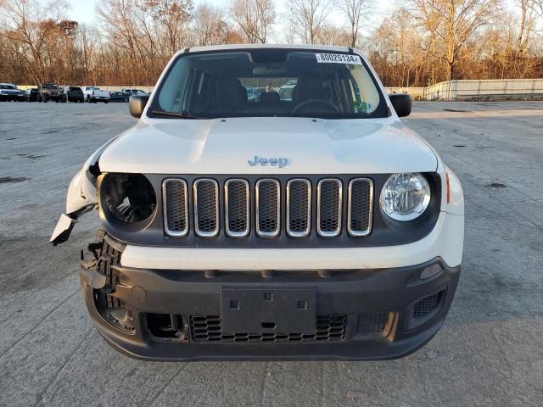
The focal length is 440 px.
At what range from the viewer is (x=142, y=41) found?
64375mm

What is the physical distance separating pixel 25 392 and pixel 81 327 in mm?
630

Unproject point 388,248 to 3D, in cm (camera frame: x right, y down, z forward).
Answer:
(54, 21, 201)

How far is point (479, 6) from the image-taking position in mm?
46125

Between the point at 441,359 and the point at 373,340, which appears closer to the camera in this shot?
the point at 373,340

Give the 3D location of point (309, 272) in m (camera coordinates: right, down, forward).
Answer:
(0.17, 0.32, 2.00)

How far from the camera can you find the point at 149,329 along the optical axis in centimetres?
211

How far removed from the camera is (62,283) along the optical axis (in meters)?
3.57

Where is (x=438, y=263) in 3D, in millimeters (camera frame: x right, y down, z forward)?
(798, 286, 2084)

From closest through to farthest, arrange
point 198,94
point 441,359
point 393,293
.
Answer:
point 393,293, point 441,359, point 198,94

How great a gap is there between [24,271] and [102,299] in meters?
2.07

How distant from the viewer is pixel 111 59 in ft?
227

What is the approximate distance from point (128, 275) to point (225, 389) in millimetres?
854

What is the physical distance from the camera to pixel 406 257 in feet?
6.55

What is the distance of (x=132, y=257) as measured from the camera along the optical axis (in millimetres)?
2006

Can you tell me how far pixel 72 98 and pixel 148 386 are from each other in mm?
48436

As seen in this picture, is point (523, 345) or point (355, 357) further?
point (523, 345)

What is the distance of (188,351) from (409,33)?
53733mm

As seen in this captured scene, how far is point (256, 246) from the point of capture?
78.8 inches

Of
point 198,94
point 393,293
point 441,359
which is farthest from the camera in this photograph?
point 198,94

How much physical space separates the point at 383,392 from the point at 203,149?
5.20 feet

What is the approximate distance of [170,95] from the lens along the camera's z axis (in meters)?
3.40

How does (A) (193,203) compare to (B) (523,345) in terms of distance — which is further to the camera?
(B) (523,345)
